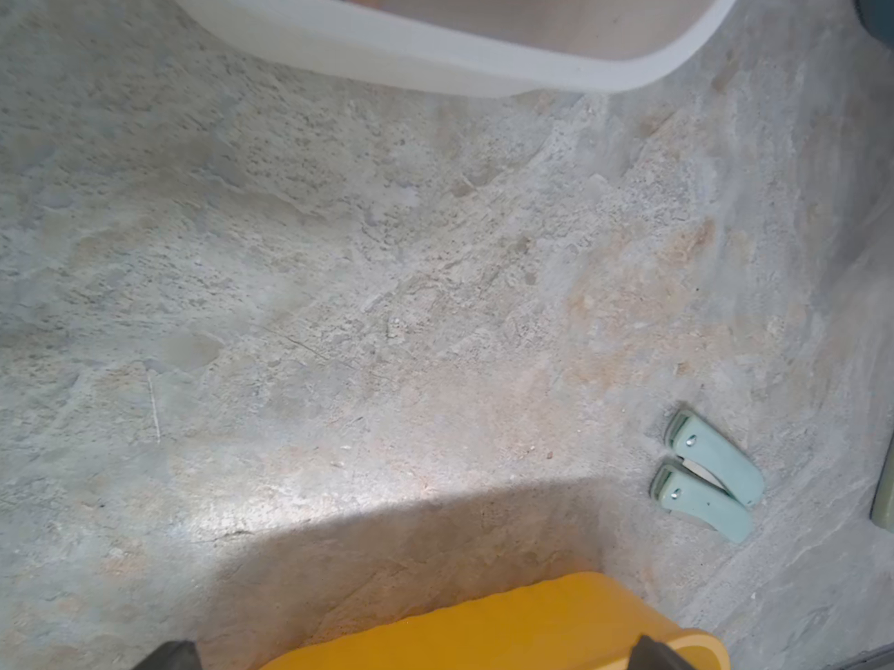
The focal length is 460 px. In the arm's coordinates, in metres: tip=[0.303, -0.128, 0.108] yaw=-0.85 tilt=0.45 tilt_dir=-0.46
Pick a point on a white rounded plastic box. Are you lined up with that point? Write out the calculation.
White rounded plastic box: at (657, 5)
Going straight down, the gripper lands at: (315, 463)
Error right in the image: about 0.091 m
Error up in the image: about 0.134 m
Image right, in the arm's axes = (cos(yaw), sin(yaw)) = (cos(-0.85), sin(-0.85)) = (0.660, -0.751)
Image up, in the arm's axes = (-sin(yaw), cos(yaw)) = (0.751, 0.660)
Move = error right * image right + error up * image up = 0.091 * (0.660, -0.751) + 0.134 * (0.751, 0.660) = (0.161, 0.020) m
Goal = tip + move = (0.303, -0.128) + (0.161, 0.020) = (0.464, -0.108) m
Length of the move = sqrt(0.161^2 + 0.020^2) = 0.162 m
Lined up (within 0.02 m)? 0.162 >= 0.02, so no
